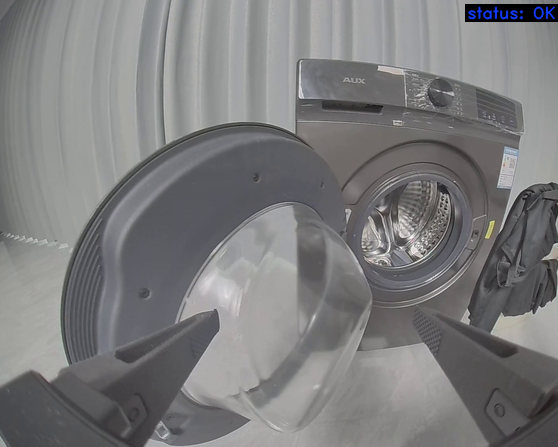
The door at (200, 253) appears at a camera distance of 17cm.
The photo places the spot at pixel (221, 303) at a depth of 17cm.
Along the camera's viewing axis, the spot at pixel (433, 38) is 62cm out.
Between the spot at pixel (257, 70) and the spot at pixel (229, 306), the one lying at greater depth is the spot at pixel (257, 70).
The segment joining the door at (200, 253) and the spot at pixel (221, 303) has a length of 5cm.
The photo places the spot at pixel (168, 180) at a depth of 13cm.
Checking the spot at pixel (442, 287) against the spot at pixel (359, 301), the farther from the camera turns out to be the spot at pixel (442, 287).
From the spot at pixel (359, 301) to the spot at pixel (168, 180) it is 28cm.
